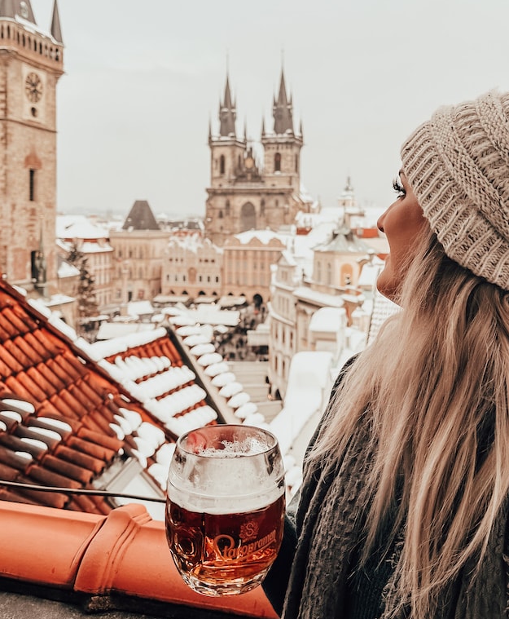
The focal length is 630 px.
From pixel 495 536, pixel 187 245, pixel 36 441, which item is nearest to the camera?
pixel 495 536

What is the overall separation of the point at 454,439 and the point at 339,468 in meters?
0.24

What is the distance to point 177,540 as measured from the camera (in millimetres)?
884

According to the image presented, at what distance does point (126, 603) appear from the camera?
1337 mm

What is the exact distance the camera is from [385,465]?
3.05 ft

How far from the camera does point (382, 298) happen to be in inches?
324

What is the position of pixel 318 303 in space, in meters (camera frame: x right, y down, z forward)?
(2.42, -0.22, 23.68)

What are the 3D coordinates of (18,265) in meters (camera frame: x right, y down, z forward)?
(-9.62, -1.81, 26.38)

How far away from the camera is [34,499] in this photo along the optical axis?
82.1 inches

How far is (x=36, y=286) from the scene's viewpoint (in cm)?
2644

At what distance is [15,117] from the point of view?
2530cm

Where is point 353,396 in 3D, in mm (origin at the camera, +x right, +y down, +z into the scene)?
(169, 148, 1075)

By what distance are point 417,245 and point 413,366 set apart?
0.20 metres

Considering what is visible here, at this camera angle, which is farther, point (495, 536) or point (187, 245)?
point (187, 245)

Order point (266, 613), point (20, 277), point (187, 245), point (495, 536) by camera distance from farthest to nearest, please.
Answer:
point (187, 245) → point (20, 277) → point (266, 613) → point (495, 536)

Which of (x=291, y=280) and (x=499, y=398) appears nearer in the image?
(x=499, y=398)

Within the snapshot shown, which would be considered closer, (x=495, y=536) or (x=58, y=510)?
(x=495, y=536)

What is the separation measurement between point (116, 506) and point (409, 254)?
2.00m

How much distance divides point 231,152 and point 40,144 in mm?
43221

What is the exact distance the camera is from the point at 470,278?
3.07 ft

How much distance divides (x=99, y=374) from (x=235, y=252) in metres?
46.7

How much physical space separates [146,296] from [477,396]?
178 feet

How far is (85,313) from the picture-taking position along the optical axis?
129 feet
